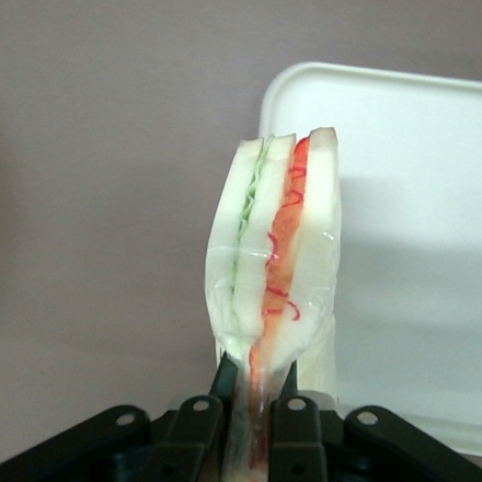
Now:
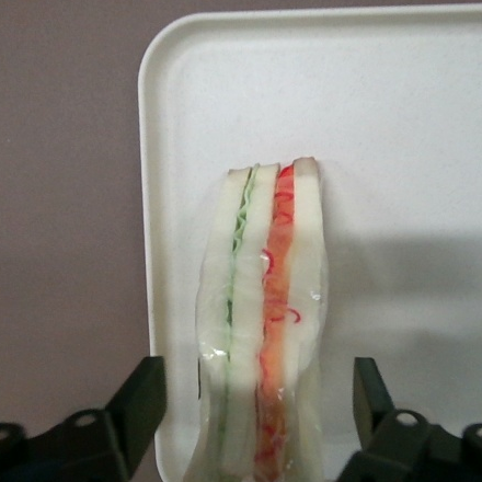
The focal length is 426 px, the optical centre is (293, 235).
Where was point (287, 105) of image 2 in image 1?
[368, 135]
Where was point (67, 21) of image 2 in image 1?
[214, 49]
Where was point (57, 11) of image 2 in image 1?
[208, 41]
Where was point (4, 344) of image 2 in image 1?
[125, 281]
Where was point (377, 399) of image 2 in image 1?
on the gripper
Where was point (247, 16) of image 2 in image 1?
[351, 70]
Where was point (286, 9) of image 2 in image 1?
[377, 66]
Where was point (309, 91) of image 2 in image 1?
[385, 127]
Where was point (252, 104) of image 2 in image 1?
[343, 130]
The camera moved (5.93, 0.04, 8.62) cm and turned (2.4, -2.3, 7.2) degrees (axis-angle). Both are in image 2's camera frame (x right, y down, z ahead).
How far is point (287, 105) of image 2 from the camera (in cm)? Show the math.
Same point in image 1: (368, 135)
Lens distortion: small
Corrected for the turn = (368, 135) rotated by (-2.4, 2.3, -7.2) degrees = (373, 143)
Shift in x = 373 − 287 = 86 px
Pixels from centre = 373 − 293 = 80 px
Depth = (focal length × move right − pixels from centre × move ahead) ÷ shift = (426 × 5.93 − 80 × 8.62) ÷ 86 = (2526.18 − 689.6) ÷ 86 = 1836.58 ÷ 86 = 21.4 cm
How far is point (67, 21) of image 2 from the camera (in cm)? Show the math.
Same point in image 1: (214, 49)
Lens distortion: small
Corrected for the turn = (214, 49) rotated by (-2.4, 2.3, -7.2) degrees = (212, 81)
Shift in x = 212 − 67 = 145 px
Pixels from centre = 212 − 293 = -81 px
Depth = (focal length × move right − pixels from centre × move ahead) ÷ shift = (426 × 5.93 − (-81) × 8.62) ÷ 145 = (2526.18 − (-698.22)) ÷ 145 = 3224.4 ÷ 145 = 22.2 cm
